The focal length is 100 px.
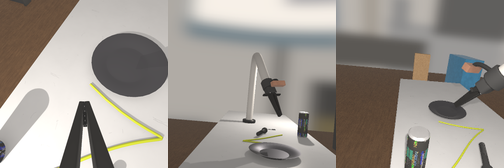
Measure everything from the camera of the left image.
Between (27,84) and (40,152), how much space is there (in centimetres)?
17.6

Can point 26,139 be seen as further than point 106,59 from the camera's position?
No

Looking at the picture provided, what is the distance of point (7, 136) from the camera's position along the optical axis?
245 millimetres

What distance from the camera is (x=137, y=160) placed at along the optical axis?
0.208 m

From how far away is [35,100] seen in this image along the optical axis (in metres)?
0.272

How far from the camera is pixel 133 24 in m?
0.338

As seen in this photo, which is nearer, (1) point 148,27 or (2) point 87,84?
(2) point 87,84

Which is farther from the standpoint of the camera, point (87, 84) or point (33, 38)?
point (33, 38)

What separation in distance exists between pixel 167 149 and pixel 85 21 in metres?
0.421

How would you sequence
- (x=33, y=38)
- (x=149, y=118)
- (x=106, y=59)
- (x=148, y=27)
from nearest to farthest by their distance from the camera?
1. (x=149, y=118)
2. (x=106, y=59)
3. (x=148, y=27)
4. (x=33, y=38)

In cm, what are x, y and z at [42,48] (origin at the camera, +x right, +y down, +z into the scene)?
(-54.6, -46.4, 132.9)

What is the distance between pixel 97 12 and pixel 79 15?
66 millimetres

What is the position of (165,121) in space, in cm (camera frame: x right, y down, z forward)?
(18.4, 8.5, 22.9)

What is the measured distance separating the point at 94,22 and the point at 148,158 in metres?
0.408

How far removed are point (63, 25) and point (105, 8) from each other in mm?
166

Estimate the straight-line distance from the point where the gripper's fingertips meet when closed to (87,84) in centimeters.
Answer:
14.8

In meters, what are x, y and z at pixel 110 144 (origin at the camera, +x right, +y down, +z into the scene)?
(0.059, 0.131, 0.223)

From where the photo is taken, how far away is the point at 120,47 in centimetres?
30.4

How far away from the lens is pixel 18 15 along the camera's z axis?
1.600 m

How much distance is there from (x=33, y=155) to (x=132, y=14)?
505 mm

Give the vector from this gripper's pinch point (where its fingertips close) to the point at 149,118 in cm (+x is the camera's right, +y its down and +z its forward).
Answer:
(14.9, 4.8, 10.3)

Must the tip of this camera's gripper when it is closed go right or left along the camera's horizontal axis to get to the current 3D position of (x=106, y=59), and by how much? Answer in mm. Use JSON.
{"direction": "right", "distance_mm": 64}

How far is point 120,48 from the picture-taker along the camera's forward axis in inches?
11.96

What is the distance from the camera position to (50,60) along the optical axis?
0.313 m

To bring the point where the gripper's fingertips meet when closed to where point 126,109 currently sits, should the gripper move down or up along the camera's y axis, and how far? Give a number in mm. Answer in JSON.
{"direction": "down", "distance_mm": 31}

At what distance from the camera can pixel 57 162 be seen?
219 millimetres

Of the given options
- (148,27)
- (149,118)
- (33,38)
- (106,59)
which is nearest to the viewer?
(149,118)
